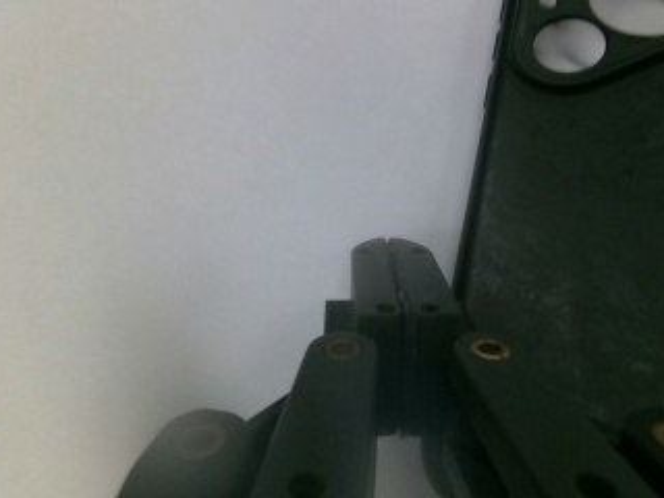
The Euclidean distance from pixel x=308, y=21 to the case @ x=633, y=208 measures 12 cm.
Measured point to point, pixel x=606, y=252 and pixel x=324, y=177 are 8 cm apart.
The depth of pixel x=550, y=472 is 4 cm.
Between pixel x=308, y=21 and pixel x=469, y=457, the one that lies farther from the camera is pixel x=308, y=21.
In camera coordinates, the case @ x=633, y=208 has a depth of 8 cm.
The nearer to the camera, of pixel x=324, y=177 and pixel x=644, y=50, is pixel x=644, y=50.
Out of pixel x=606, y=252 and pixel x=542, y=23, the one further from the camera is pixel x=542, y=23.
